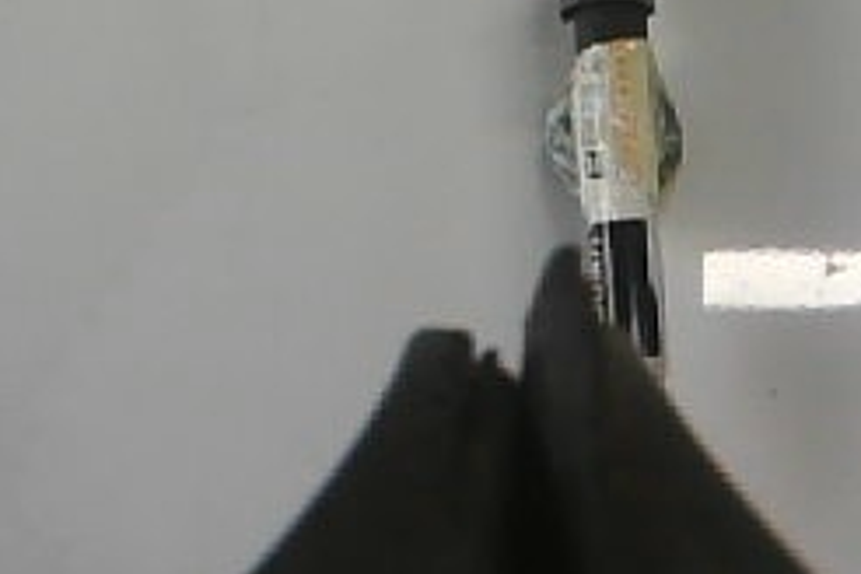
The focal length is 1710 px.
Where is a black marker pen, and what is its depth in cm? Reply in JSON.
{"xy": [621, 127], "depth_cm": 35.9}
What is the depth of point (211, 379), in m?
0.375
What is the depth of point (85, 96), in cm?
39.0
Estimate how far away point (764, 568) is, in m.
0.088
